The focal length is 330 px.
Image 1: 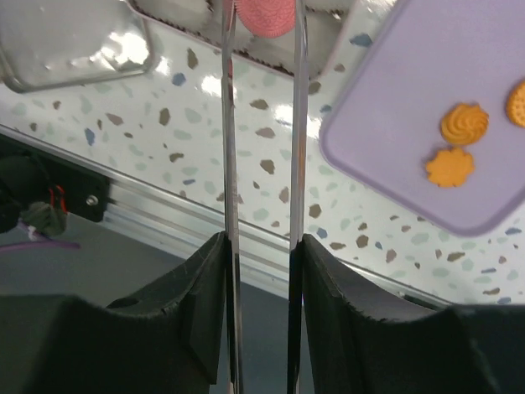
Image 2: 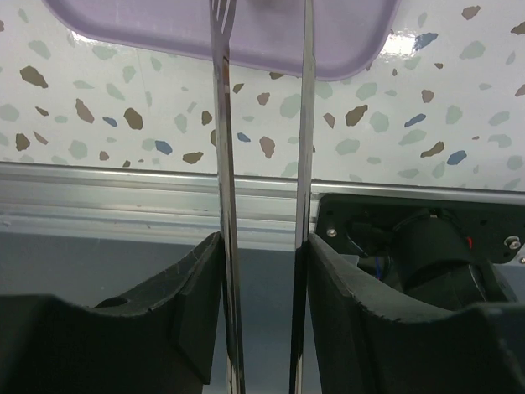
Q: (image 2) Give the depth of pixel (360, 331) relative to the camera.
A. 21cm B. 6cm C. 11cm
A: B
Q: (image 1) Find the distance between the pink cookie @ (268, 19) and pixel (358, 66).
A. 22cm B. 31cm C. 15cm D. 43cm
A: C
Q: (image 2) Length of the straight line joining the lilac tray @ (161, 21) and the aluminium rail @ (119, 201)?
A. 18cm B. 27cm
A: A
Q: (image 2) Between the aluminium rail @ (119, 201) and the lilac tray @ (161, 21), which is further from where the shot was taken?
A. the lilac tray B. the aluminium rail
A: B
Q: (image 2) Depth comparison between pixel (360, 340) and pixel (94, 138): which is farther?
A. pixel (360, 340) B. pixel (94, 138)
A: B
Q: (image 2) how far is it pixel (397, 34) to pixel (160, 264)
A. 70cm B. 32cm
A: B
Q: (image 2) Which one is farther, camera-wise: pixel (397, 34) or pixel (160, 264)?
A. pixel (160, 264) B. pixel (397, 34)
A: A
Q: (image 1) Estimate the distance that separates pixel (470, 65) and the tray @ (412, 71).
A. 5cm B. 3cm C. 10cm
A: A
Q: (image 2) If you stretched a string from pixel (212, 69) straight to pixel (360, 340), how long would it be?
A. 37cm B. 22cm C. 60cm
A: B
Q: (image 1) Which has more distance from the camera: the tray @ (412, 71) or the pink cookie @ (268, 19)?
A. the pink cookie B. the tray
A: B
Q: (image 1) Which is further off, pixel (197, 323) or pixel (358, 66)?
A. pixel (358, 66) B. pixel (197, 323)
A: A
